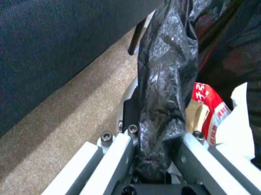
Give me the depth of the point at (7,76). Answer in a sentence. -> The photo places the point at (7,76) at a depth of 0.136 metres.
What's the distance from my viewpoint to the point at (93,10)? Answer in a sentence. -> The range from the camera to the point at (93,10) is 0.177 metres.
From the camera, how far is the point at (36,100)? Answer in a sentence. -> Seen from the camera, the point at (36,100) lies at a depth of 0.199 metres.
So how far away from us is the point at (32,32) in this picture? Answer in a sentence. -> From where the picture was taken, the point at (32,32) is about 0.129 metres away.
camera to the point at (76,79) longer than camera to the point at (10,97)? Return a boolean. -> True
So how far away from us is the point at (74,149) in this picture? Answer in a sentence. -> Judging by eye, the point at (74,149) is 0.383 metres from the camera.
